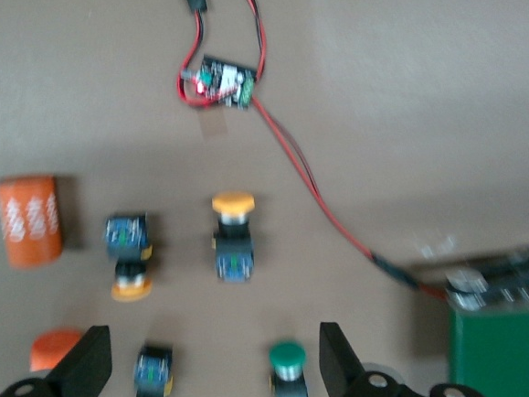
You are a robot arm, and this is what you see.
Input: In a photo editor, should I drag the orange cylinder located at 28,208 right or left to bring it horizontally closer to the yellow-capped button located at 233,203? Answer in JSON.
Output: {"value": "right"}
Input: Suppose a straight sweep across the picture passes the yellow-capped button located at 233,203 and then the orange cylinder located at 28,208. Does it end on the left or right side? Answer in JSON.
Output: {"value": "left"}
